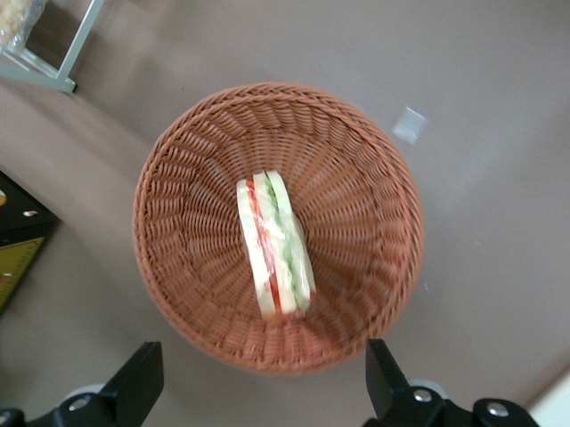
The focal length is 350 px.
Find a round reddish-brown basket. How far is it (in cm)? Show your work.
Location: (357, 178)
Endpoints: (133, 227), (422, 227)
Size in the image = 422 − 133 = 289 px
Real size ≈ 29.1 cm
Distance from the camera = focal length × real size / size in the image = 350 × 29.1 / 289 = 35.2 cm
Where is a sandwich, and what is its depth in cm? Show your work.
Location: (273, 245)
Endpoints: (246, 250), (303, 238)
Size in the image = √((303 − 246)² + (250 − 238)²) = 58 px
Real size ≈ 5.2 cm
Distance from the camera = focal length × real size / size in the image = 350 × 5.2 / 58 = 31.4 cm
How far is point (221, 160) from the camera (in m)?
0.382
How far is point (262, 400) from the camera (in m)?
0.434
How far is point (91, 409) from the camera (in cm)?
9.7
